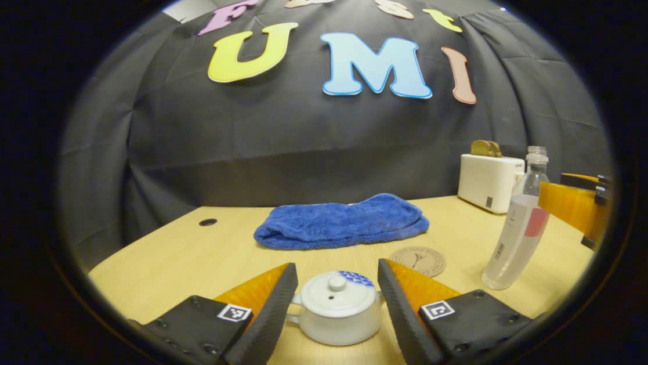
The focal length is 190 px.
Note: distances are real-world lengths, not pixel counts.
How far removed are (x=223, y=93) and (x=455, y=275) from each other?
81.1 centimetres

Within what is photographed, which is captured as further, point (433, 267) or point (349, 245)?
point (349, 245)

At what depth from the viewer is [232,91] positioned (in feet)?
1.689

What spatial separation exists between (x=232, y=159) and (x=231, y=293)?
1.884 ft

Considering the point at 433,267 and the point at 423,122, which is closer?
the point at 433,267

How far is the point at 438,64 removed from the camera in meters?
0.486

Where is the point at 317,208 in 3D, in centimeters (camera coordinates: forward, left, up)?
(46.8, 1.8, -7.5)

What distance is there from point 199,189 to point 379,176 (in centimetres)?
65.5

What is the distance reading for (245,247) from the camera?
0.344 m

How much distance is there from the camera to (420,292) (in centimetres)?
7.8

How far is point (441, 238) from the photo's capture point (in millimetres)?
306

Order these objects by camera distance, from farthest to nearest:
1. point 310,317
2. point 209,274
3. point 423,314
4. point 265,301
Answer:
point 209,274, point 310,317, point 265,301, point 423,314

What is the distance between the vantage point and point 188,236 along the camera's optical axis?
36.6cm

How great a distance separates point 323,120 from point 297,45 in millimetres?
368

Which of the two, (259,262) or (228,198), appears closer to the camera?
(259,262)

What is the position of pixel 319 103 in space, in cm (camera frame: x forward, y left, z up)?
(54.3, 1.6, 28.7)

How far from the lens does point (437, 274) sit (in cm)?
20.3

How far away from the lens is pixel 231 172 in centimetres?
58.3

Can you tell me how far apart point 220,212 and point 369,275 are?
53.4cm

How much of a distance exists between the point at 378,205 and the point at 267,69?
60.1 cm

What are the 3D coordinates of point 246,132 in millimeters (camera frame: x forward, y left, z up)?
(555, 257, 185)

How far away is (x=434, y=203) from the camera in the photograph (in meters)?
0.521

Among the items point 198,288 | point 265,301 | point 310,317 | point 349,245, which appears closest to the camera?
point 265,301
